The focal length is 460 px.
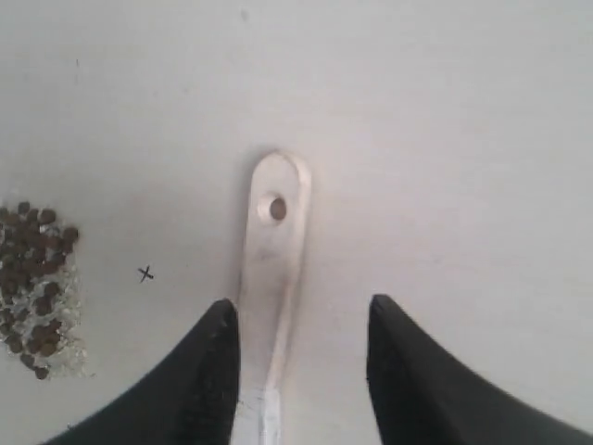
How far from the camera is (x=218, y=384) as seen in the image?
0.094 metres

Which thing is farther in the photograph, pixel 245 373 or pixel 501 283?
pixel 245 373

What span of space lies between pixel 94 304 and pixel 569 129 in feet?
0.779

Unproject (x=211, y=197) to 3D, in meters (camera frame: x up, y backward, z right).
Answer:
(0.003, -0.214, -0.039)

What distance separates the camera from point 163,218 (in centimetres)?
22.9

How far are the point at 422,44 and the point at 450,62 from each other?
13mm

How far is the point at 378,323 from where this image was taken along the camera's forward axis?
0.103 metres

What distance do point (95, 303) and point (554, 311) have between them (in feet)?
0.721

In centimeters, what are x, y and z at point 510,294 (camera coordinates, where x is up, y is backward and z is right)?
(-3.0, -15.5, 7.2)

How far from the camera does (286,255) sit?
19.4 centimetres

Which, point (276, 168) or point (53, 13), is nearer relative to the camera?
point (276, 168)

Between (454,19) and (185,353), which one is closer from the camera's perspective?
(185,353)

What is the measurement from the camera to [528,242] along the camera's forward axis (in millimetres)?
152

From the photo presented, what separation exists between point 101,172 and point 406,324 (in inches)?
7.97

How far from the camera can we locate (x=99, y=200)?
251mm

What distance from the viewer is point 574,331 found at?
5.78 inches

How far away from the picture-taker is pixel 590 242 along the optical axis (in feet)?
0.472

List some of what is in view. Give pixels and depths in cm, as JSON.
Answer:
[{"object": "beans", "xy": [32, 278], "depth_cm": 26.9}]
